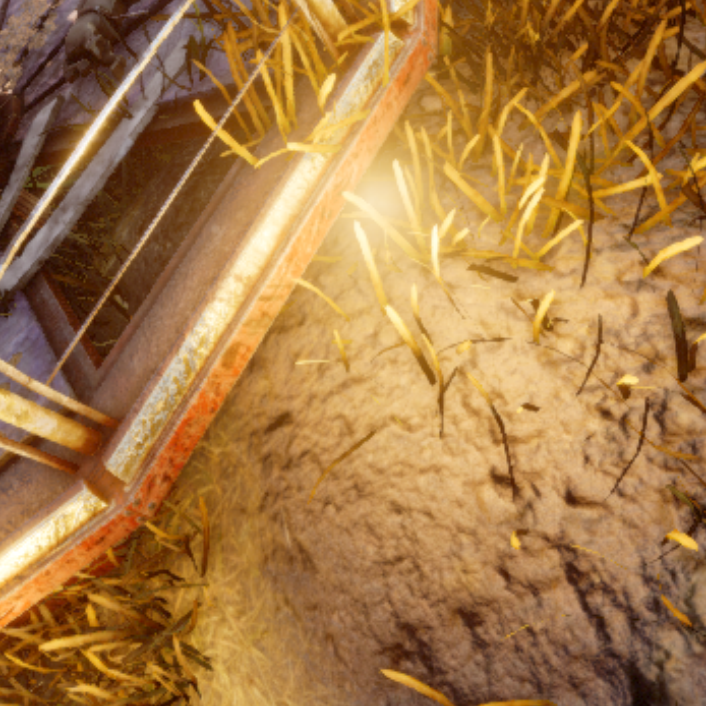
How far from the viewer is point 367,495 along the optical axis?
90.5 inches

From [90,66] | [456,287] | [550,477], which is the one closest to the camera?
[550,477]

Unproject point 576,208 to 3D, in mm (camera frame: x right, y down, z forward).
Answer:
(801, -521, 2365)

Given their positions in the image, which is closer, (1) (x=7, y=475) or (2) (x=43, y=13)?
(1) (x=7, y=475)

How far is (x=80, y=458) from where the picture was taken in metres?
2.42

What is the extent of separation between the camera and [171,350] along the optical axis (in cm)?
231

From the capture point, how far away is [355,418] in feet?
7.98

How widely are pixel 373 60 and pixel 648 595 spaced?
6.75 feet

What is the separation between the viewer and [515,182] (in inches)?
103

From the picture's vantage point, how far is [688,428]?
192 centimetres

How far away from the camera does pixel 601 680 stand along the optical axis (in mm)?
1800

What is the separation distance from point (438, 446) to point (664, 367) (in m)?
0.73

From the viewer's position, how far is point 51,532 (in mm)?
2249

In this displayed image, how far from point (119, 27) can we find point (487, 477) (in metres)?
3.72

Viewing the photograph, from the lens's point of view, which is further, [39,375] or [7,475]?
[39,375]

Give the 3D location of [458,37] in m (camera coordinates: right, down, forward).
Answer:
(0.52, -1.57, 3.24)

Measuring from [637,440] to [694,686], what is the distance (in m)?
0.64

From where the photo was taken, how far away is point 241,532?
8.70ft

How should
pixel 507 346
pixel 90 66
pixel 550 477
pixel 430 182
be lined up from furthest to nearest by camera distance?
pixel 90 66
pixel 430 182
pixel 507 346
pixel 550 477

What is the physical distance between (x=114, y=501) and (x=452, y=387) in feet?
4.04

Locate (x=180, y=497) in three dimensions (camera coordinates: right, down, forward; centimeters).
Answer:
(-79, 66, 295)

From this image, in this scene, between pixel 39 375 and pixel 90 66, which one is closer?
pixel 39 375

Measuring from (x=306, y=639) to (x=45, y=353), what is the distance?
1781mm
